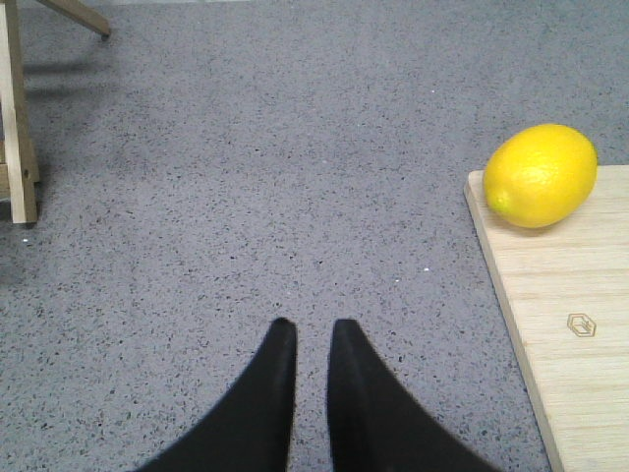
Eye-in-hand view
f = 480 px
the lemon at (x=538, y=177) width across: 7.7cm
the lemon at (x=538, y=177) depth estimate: 31.3cm
